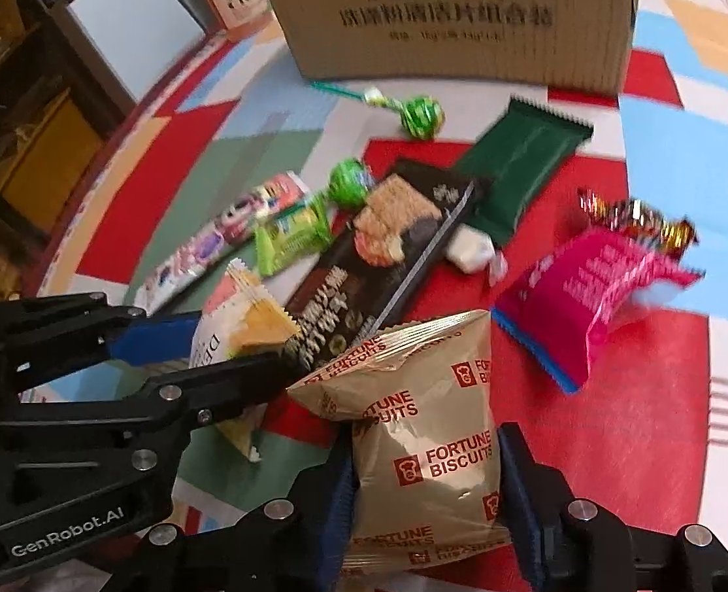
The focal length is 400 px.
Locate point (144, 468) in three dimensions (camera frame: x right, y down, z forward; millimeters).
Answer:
(-51, 37, 75)

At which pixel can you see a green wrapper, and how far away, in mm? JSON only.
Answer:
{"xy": [522, 163], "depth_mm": 182}

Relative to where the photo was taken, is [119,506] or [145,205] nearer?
[119,506]

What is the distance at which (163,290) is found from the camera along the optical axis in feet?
0.694

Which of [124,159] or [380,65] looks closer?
[380,65]

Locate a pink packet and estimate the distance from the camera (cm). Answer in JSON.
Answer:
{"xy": [600, 294], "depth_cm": 11.6}

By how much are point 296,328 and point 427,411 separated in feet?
0.198

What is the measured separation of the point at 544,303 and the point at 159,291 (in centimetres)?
20.1

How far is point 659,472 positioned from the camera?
11.0 centimetres

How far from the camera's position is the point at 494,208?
0.176 meters

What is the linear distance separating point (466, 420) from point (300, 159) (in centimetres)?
20.4

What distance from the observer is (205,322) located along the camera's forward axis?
0.139 m

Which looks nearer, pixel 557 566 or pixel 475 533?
pixel 557 566

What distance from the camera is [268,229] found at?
0.701 feet

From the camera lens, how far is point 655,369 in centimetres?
12.8

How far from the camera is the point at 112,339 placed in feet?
0.431

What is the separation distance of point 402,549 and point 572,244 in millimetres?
120

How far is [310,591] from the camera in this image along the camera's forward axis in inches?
2.38

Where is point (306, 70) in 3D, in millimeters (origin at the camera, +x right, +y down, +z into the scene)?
(-50, -172, 274)
